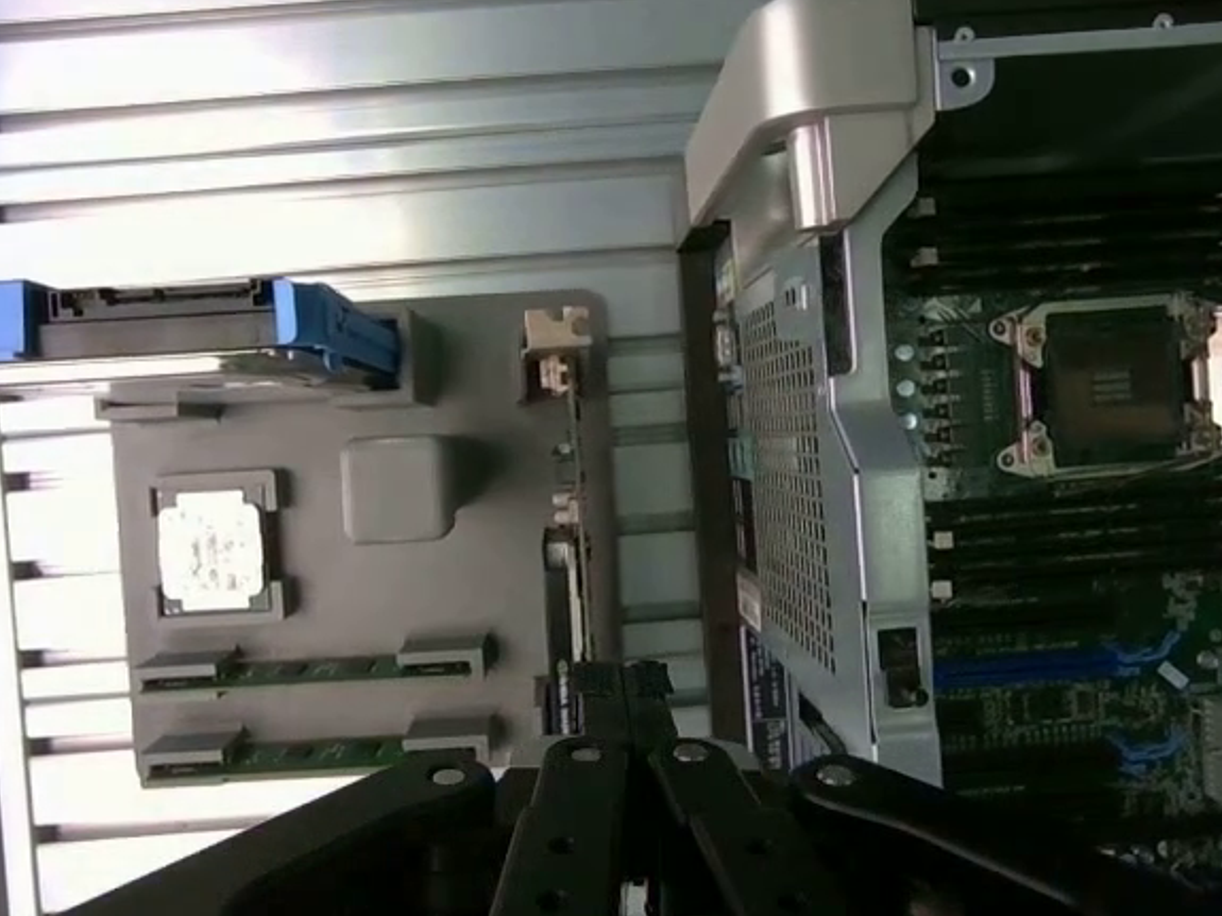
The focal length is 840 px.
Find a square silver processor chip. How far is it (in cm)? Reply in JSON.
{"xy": [213, 557], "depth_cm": 35.1}
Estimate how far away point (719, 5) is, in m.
0.370
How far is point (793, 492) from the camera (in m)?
0.260
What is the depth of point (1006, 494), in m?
0.354
